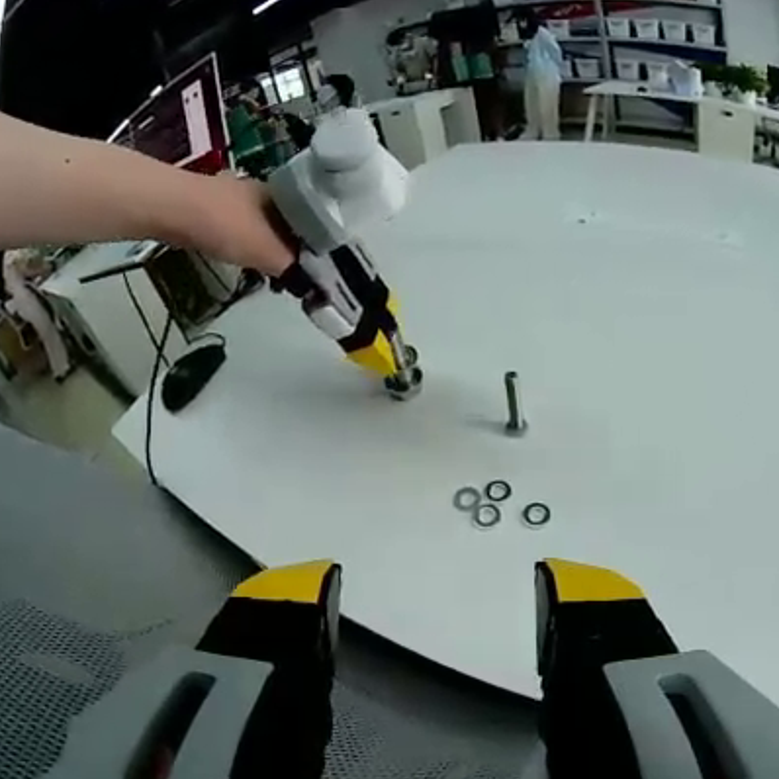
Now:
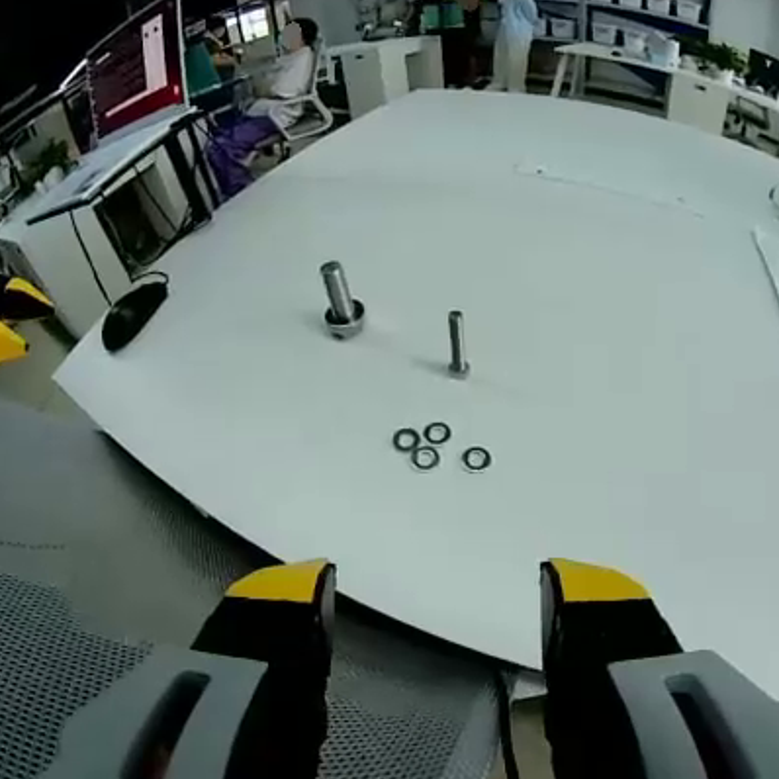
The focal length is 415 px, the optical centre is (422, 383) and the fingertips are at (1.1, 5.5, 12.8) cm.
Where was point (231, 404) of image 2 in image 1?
[294, 465]
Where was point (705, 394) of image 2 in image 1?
[755, 432]
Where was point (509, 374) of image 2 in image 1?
[565, 429]
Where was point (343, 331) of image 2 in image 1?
[403, 395]
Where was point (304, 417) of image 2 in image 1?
[366, 479]
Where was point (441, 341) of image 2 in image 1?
[498, 400]
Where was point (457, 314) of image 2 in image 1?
[513, 375]
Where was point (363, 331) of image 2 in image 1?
[421, 394]
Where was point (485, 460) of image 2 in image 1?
[545, 515]
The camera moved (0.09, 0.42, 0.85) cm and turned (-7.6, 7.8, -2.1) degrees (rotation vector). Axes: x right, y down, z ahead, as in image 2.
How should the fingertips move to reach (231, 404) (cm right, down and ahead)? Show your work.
Match in image 1: (294, 465)
Lens distortion: small
Without the rotation = (294, 465) rotated by (7.6, -7.8, 2.1) degrees = (230, 406)
Shift in y = 406 − 404 = 2 px, too small to triangulate
Depth by eye ≈ 32.4 cm
Right of the camera ≈ -16.1 cm
Down from the camera ≈ 1.8 cm
Offset = (right, down, depth) − fingertips = (-16.1, 1.8, 32.4) − (1.1, 5.5, 12.8) = (-17.2, -3.7, 19.6) cm
Between the fingers? no
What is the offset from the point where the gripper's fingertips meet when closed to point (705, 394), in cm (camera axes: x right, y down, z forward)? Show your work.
Match in image 1: (755, 432)
Lens distortion: too large to triangulate
Depth by eye ≈ 27.7 cm
Right of the camera ≈ 22.8 cm
Down from the camera ≈ 0.9 cm
Offset = (right, down, depth) − fingertips = (22.8, 0.9, 27.7) − (1.1, 5.5, 12.8) = (21.7, -4.6, 14.9) cm
Between the fingers? no
